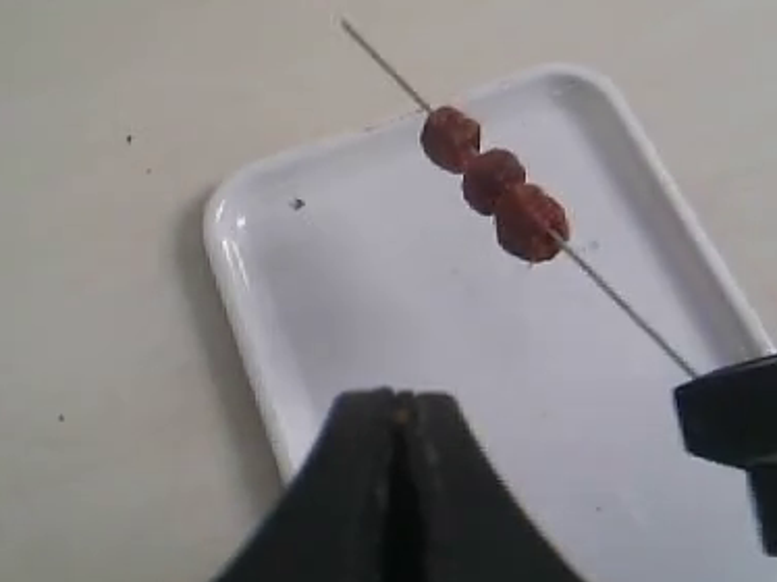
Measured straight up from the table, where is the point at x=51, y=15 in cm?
It's 0.0 cm up.
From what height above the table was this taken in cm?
It's 39.6 cm up.
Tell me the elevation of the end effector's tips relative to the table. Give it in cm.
The drop is 27.5 cm.
